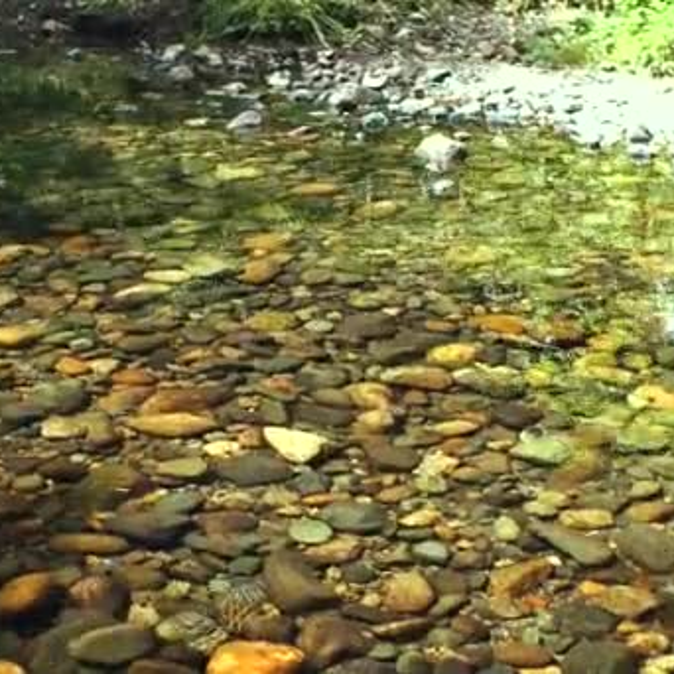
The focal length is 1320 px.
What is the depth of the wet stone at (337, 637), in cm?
285.7
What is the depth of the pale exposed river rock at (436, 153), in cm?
714.1
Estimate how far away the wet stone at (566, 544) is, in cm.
330.5
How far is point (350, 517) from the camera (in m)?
3.412
